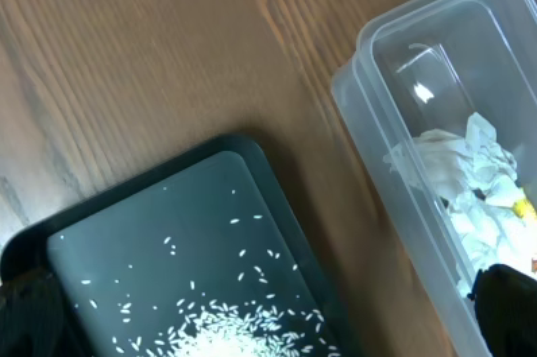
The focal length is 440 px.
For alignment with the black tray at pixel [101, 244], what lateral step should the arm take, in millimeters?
120mm to the left
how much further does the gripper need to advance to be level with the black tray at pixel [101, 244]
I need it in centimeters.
18.2cm
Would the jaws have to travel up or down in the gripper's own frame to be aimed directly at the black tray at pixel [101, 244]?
down
